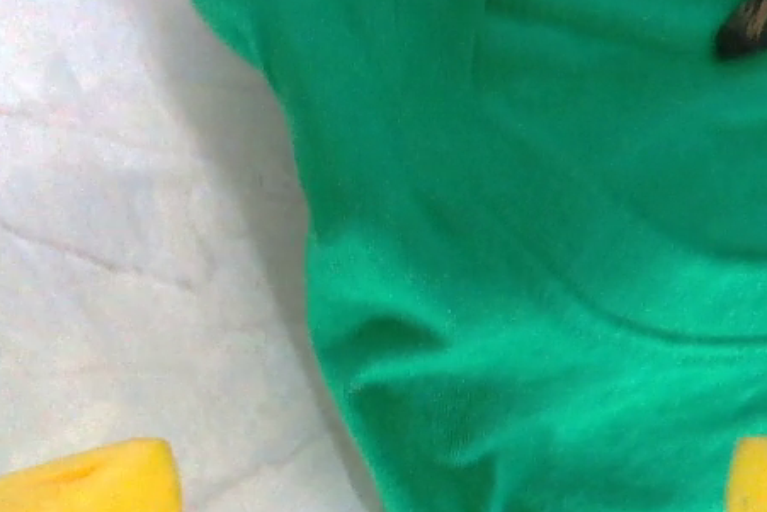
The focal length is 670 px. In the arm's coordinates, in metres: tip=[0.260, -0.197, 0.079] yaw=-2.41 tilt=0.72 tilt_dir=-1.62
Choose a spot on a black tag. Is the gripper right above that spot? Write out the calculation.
Black tag: at (750, 31)
Going straight down, the gripper lands at: (359, 424)
Gap right in the image: about 0.088 m
Gap up in the image: about 0.080 m
Image right, in the arm's axes = (cos(yaw), sin(yaw)) = (cos(-2.41), sin(-2.41)) = (-0.744, -0.668)
Image up, in the arm's axes = (-sin(yaw), cos(yaw)) = (0.668, -0.744)
Move = gap right * image right + gap up * image up = 0.088 * (-0.744, -0.668) + 0.080 * (0.668, -0.744) = (-0.012, -0.118) m
Goal = tip + move = (0.260, -0.197) + (-0.012, -0.118) = (0.248, -0.315) m
Length of the move = sqrt((-0.012)^2 + (-0.118)^2) = 0.119 m
Lined up (within 0.02 m)? 0.119 >= 0.02, so no
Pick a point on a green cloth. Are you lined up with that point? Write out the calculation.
Green cloth: at (611, 252)
Going straight down, the gripper lands at: (359, 424)
Gap right in the image: about 0.038 m
Gap up in the image: about 0.030 m
Image right, in the arm's axes = (cos(yaw), sin(yaw)) = (cos(-2.41), sin(-2.41)) = (-0.744, -0.668)
Image up, in the arm's axes = (-sin(yaw), cos(yaw)) = (0.668, -0.744)
Move = gap right * image right + gap up * image up = 0.038 * (-0.744, -0.668) + 0.030 * (0.668, -0.744) = (-0.008, -0.048) m
Goal = tip + move = (0.260, -0.197) + (-0.008, -0.048) = (0.252, -0.245) m
Length of the move = sqrt((-0.008)^2 + (-0.048)^2) = 0.049 m
Lined up (within 0.02 m)? 0.049 >= 0.02, so no
